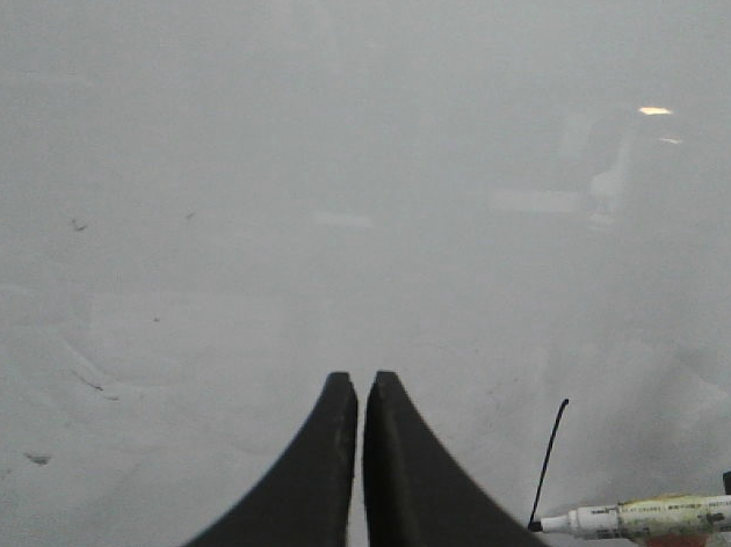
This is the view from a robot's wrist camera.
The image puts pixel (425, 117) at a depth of 21.2 cm.
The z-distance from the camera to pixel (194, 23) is 17.2 cm.
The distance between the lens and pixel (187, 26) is 17.2 cm.
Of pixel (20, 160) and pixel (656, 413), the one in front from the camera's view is pixel (20, 160).
